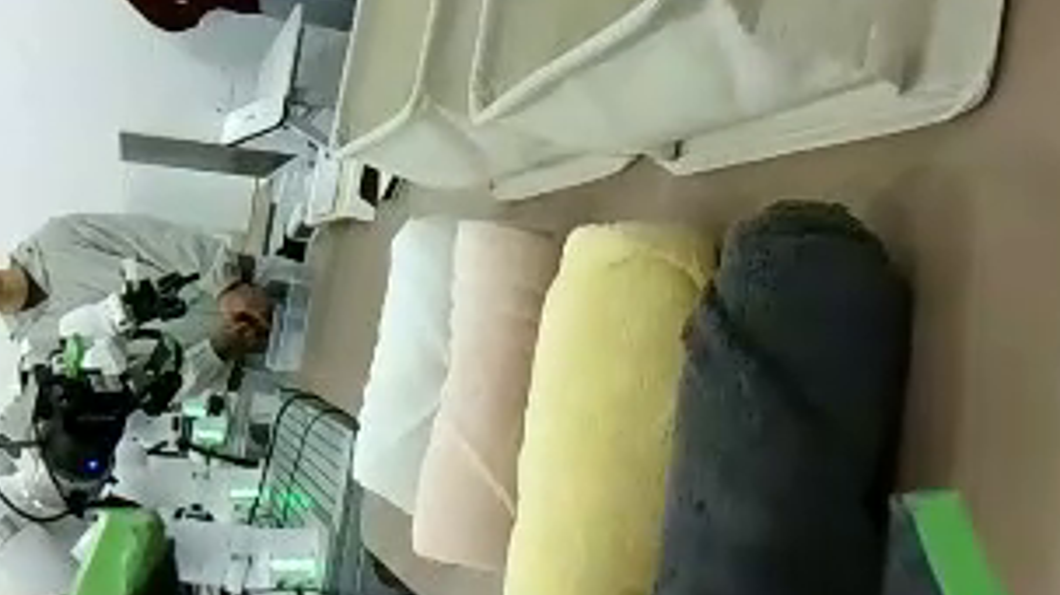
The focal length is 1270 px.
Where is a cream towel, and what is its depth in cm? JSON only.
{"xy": [502, 267], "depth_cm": 76.7}
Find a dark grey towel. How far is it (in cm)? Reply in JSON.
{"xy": [799, 344], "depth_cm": 42.5}
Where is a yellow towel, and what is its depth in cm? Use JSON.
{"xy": [627, 292], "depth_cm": 57.5}
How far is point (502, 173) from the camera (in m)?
0.828
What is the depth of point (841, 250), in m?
0.434
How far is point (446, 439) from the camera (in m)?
0.752
